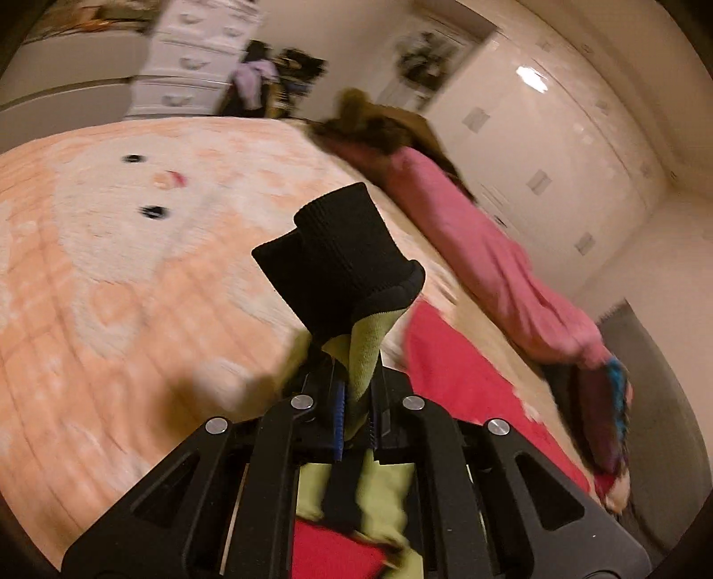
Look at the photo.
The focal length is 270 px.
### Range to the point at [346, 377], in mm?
88

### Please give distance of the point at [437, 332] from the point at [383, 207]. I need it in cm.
43.5

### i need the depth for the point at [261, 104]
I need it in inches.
45.9

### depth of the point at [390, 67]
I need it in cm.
233.3

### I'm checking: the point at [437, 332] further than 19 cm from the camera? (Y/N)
Y

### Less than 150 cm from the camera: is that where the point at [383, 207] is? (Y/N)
Y

